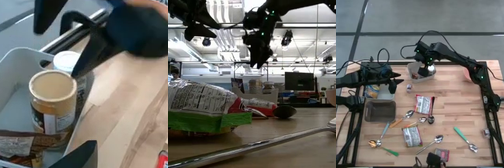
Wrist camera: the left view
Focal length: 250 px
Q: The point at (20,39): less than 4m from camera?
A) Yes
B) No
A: A
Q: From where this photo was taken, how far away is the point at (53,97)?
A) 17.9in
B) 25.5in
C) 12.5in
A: C
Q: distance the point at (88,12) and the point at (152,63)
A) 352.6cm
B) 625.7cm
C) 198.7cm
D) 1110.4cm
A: C
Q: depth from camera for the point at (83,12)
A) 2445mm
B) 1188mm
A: A
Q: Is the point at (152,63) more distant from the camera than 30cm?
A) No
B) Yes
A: B
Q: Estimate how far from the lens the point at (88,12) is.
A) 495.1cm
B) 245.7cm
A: B
